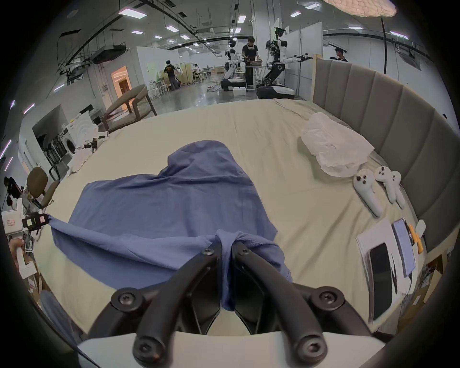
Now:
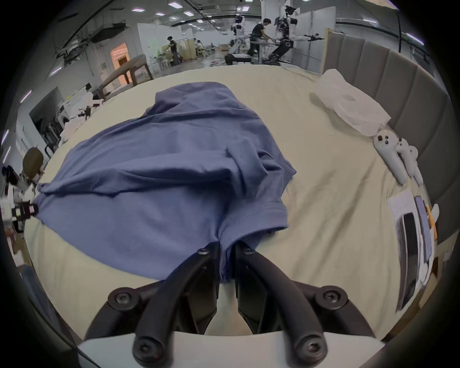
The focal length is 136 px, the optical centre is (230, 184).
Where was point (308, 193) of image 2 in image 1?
[284, 245]
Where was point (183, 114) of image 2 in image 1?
[193, 179]
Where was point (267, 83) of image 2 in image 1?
[260, 131]
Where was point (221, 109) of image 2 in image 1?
[222, 176]
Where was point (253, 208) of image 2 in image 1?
hidden
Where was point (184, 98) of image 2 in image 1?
[191, 159]
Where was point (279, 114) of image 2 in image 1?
[269, 173]
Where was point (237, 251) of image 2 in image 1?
on the gripper
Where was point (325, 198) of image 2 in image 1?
[297, 246]
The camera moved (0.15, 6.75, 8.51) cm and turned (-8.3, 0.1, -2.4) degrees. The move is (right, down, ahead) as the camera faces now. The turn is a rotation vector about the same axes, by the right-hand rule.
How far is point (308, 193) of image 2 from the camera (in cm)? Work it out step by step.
In image 1: (284, 245)
Lens distortion: too large to triangulate
Depth ≈ 13.8 cm
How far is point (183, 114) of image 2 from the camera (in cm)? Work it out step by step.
In image 1: (193, 179)
Lens distortion: too large to triangulate
Depth ≈ 21.8 cm
